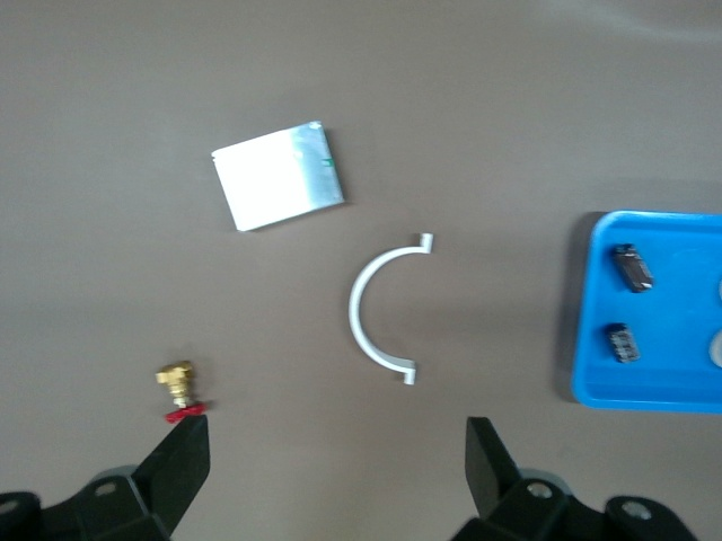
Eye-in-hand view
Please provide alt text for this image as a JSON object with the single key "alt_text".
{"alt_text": "Assorted small items and a blue tray on a grey surface, seen from above with black gripper fingers at the lower edge."}
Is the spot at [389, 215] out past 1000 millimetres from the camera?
no
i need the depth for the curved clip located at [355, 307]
~568 millimetres
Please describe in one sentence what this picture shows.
Two black gripper fingers are positioned at the lower edge of a view of a grey surface holding a shiny rectangular item, a white curved piece, a brass fitting with a red handle, and a blue tray containing small objects.
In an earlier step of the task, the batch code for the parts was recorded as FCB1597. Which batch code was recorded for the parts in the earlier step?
The recorded batch code was FCB1597.
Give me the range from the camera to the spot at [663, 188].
~570 millimetres
